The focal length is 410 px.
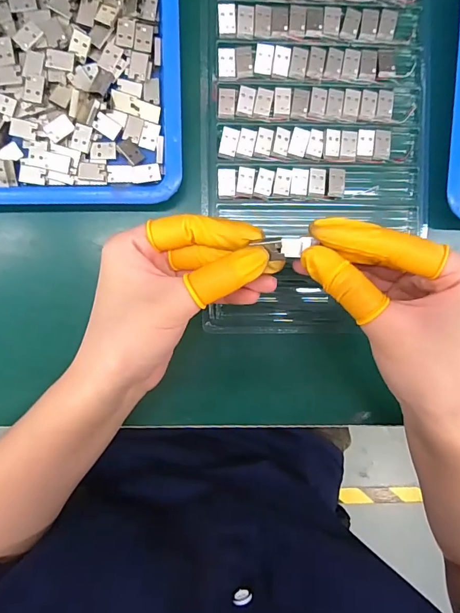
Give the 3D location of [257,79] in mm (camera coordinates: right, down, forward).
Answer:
(20, -161, 283)

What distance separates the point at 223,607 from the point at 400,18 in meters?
0.393

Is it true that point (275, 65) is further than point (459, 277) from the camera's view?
Yes

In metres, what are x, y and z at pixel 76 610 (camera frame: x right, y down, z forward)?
(-0.081, 0.162, 0.223)

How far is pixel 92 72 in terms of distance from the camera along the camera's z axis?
278 mm

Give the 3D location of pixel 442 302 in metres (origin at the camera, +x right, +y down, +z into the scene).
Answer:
(0.102, -0.002, 0.191)

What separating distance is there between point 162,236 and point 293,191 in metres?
0.115

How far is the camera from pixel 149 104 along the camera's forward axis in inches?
11.07

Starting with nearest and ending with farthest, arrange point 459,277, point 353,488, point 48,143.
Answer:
point 459,277 → point 48,143 → point 353,488

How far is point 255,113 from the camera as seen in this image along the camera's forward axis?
0.935ft

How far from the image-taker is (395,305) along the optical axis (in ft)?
0.660

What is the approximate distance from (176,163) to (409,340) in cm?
18.1

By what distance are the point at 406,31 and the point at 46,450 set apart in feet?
1.194

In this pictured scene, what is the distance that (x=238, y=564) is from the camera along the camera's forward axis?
252 mm

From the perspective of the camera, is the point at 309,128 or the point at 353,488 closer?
the point at 309,128

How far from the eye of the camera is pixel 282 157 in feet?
0.943

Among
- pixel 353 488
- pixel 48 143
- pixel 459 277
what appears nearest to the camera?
pixel 459 277

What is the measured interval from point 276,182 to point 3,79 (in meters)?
0.193

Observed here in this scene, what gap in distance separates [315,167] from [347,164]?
0.080 ft

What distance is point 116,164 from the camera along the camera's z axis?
0.286m

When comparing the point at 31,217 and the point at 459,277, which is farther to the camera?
the point at 31,217

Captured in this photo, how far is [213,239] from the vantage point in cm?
21.8

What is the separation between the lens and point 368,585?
268 mm
